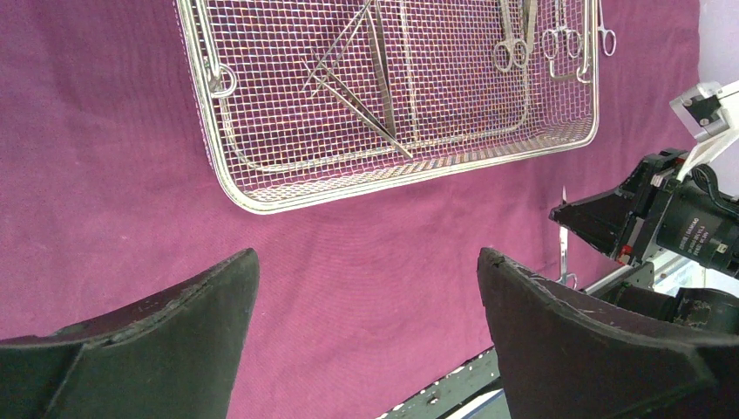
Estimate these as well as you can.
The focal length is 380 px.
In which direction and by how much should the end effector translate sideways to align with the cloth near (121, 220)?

About 15 cm to the left, I think.

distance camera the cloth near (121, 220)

Roughly 23 cm from the viewpoint.

